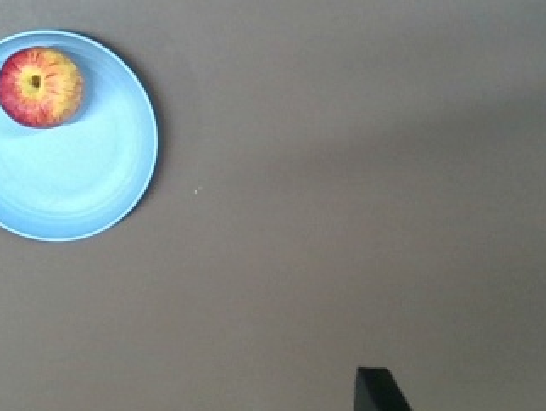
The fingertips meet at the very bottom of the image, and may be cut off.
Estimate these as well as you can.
In the end effector's frame, the apple at [41, 82]'s up/down displacement from the approach line is 9.0 cm up.
The estimated depth of the apple at [41, 82] from the camera is 56.3 cm.
To line up with the apple at [41, 82], the gripper must shift left.
